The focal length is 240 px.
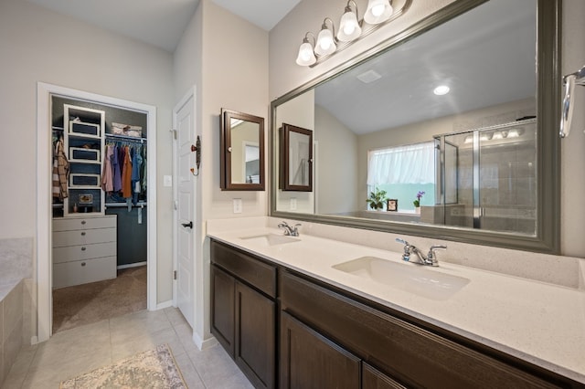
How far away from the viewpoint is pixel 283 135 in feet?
6.80

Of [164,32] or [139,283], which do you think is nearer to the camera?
[164,32]

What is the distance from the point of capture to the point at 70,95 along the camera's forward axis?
209 cm

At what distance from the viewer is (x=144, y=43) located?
96.7 inches

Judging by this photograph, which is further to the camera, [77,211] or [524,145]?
[77,211]

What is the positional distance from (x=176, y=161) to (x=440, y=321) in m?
2.59

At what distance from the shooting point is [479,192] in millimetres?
1023

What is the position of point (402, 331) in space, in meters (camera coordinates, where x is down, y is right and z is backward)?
(0.40, 0.32, -0.70)

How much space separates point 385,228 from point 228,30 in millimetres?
2004

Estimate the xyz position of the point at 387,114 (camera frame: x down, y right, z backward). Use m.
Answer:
(-0.46, 0.54, -1.38)

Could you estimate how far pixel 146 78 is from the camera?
2480 mm

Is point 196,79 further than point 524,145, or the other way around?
point 196,79

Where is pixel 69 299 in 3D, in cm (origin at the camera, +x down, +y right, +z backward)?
(116, -245, -263)

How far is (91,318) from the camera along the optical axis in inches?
89.6

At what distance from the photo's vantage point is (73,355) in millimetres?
1762

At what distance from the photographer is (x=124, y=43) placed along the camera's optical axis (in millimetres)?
2352

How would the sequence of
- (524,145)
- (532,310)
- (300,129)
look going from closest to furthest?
(532,310) < (524,145) < (300,129)

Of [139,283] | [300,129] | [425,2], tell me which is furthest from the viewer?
[139,283]

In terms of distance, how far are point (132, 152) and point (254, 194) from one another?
2.71 m

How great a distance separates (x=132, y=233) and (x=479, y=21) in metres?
4.59

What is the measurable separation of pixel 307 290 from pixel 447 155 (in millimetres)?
905

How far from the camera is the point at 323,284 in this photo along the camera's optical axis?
959 mm

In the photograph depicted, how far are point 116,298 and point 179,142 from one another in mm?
1918
